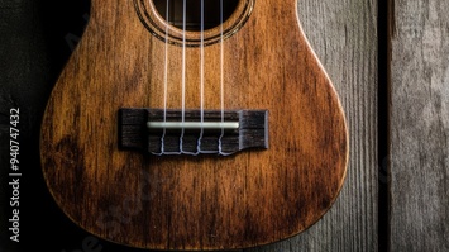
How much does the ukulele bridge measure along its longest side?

approximately 84 mm

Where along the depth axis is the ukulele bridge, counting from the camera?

approximately 479 mm

